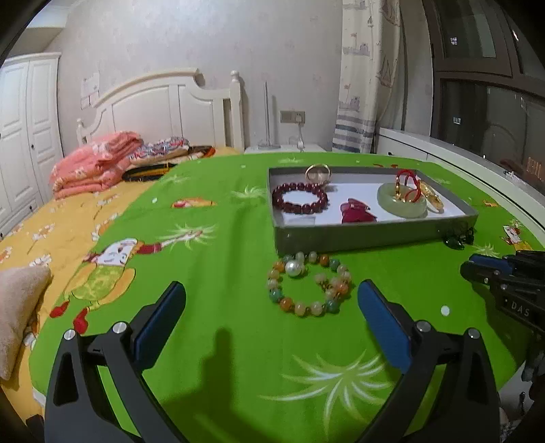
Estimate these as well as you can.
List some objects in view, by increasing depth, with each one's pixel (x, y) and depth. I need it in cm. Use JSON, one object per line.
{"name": "colorful beaded bracelet", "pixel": [335, 289], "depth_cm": 14.9}
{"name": "gray shallow box", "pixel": [290, 239], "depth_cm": 18.3}
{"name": "red hair clip", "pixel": [354, 210], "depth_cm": 21.7}
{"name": "gold ring", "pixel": [434, 199], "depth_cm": 23.8}
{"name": "green jade bangle", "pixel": [387, 199], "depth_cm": 25.2}
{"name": "dark red beaded bracelet", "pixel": [278, 202], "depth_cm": 26.2}

